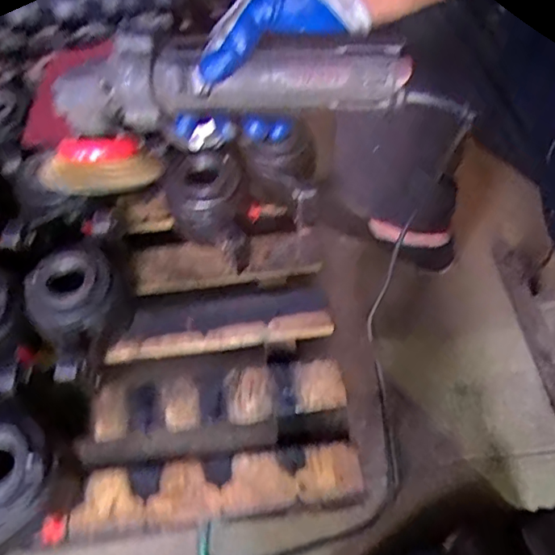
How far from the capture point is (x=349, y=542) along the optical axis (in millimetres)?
667

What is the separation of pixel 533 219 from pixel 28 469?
2.568 ft

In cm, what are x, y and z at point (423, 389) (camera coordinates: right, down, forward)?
(20.4, 15.7, 76.6)

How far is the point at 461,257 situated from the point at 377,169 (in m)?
0.25

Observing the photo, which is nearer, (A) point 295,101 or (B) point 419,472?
(A) point 295,101

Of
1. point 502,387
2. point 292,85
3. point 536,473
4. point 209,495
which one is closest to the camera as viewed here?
point 292,85

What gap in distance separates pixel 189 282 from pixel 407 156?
1.118 ft

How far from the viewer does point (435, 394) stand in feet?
2.51

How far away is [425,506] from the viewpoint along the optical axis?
27.11 inches

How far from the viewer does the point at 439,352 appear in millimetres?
794

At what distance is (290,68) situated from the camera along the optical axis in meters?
0.40

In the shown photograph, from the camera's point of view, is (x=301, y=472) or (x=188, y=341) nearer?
(x=301, y=472)

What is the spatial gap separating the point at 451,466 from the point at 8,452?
52.8cm

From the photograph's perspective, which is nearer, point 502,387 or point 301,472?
point 301,472

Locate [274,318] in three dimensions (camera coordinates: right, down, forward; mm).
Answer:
(-4, 54, 727)

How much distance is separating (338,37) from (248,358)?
41.2cm

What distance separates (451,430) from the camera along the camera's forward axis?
0.74 meters

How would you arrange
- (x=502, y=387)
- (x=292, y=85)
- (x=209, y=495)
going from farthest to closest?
(x=502, y=387) → (x=209, y=495) → (x=292, y=85)

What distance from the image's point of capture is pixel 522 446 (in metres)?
0.72

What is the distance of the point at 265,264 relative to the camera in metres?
0.77

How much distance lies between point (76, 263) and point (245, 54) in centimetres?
37.8

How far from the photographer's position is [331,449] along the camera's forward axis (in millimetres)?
624

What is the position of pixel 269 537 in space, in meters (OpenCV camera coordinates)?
(-0.010, 0.324, 0.679)
